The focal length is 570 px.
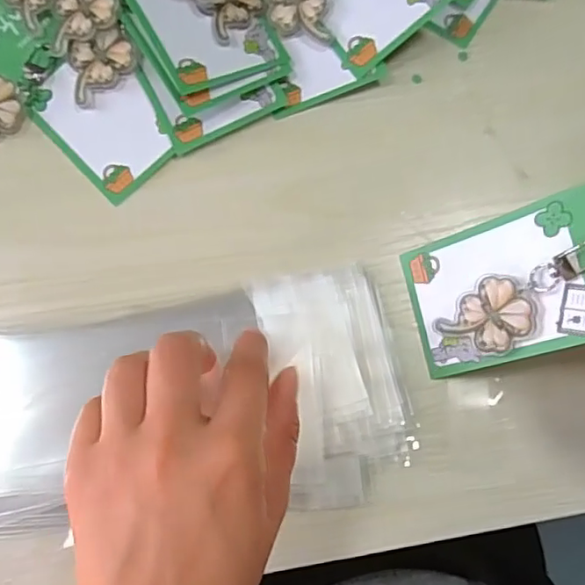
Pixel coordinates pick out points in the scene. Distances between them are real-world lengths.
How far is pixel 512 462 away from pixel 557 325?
7.5 cm

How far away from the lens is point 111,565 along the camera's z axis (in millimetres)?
186

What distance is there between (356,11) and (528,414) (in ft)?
0.743

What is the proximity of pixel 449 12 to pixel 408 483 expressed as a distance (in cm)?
25.6

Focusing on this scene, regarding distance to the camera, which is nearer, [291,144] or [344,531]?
[344,531]

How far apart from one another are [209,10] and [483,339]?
0.217 meters

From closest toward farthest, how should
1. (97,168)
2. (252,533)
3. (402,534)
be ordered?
(252,533) < (402,534) < (97,168)

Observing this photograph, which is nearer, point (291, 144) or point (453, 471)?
point (453, 471)

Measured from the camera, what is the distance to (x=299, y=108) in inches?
12.22

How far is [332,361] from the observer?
272 millimetres

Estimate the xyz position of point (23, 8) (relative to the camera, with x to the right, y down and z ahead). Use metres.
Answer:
(-0.142, -0.149, 0.307)

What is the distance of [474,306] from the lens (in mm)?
264

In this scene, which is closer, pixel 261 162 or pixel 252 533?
pixel 252 533

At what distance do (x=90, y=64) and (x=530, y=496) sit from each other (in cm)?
31.1

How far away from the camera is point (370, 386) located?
0.270 meters

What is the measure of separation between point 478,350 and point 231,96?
17.9 centimetres

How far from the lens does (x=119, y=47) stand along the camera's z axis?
302 millimetres

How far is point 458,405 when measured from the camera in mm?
276

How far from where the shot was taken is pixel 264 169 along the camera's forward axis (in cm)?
29.9

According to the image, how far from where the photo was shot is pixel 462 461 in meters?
0.271

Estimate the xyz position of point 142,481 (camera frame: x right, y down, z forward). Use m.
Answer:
(-0.051, 0.064, 0.187)

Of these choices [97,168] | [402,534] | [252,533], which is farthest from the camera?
[97,168]

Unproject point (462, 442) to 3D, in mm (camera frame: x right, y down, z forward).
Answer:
(83, 73, 273)
